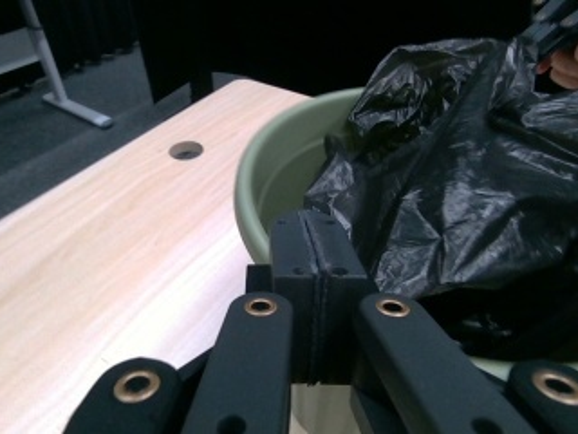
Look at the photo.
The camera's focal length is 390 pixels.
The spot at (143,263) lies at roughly 40.8 centimeters from the camera.
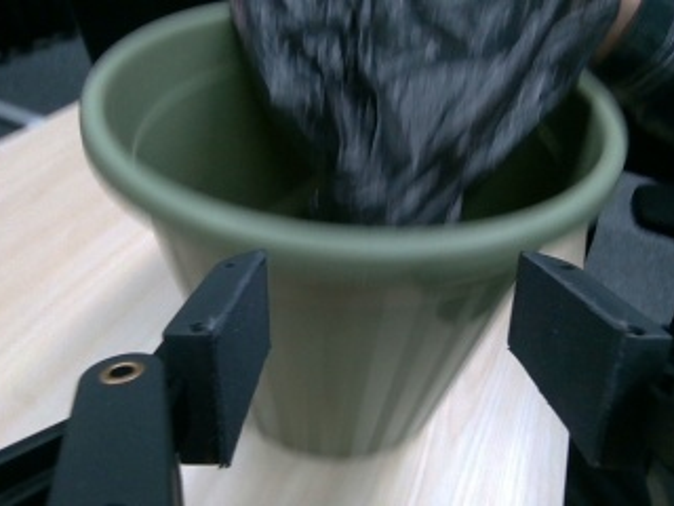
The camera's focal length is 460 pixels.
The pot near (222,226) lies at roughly 13.1 centimeters from the camera.
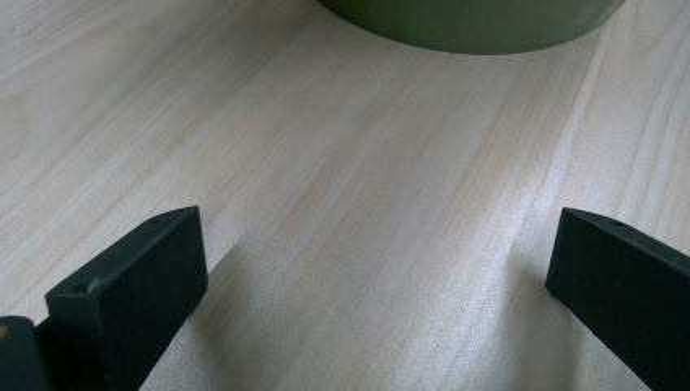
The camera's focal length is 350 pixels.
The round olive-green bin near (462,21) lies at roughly 12.3 centimeters from the camera.
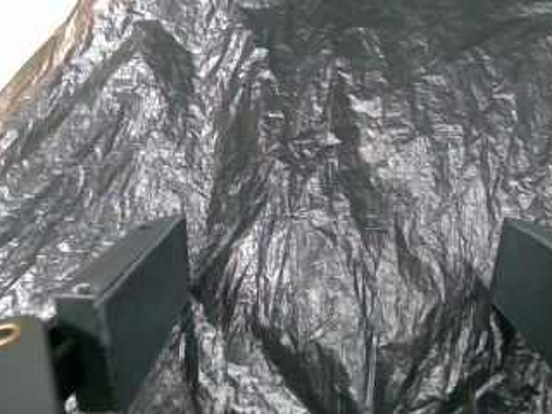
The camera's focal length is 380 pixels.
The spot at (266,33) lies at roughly 16.9 centimeters from the camera.
